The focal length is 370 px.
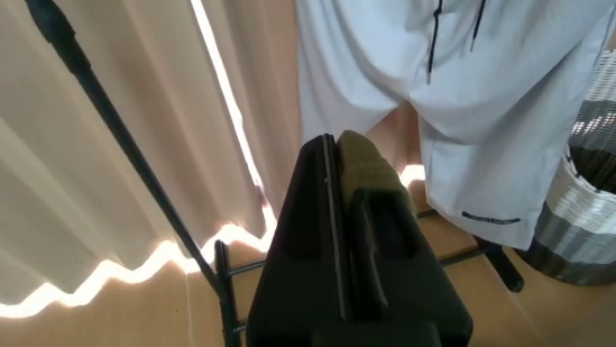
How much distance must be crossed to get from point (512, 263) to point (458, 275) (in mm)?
144

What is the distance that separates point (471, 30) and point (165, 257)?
1063 millimetres

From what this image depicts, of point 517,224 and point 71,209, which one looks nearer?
point 517,224

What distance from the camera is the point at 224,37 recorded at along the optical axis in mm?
668

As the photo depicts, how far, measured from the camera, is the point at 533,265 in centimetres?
94.3

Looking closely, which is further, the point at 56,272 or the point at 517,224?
the point at 56,272

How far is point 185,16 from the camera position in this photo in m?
0.632

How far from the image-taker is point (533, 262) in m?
0.927

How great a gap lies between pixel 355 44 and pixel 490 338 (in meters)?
0.757

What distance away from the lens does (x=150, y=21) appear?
654 mm

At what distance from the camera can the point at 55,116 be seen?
0.743 metres

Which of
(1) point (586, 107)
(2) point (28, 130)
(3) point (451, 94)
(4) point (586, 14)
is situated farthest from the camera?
(1) point (586, 107)

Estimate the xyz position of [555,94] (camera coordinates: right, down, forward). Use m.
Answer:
(0.341, -0.108, 0.500)

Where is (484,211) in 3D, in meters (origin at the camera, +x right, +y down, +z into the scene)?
(0.348, 0.075, 0.727)

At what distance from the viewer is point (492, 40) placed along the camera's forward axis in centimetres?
49.0

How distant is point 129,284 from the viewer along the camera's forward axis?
114.3 cm

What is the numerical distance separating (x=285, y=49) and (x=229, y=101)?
16.1 centimetres

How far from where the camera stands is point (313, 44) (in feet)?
2.141

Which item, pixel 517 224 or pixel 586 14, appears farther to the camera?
pixel 517 224

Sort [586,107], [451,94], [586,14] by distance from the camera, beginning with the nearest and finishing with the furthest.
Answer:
[586,14]
[451,94]
[586,107]

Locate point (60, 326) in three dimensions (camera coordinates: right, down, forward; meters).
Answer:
(-0.725, 0.447, 1.084)

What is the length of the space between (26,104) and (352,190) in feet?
2.699

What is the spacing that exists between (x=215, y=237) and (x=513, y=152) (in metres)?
0.898
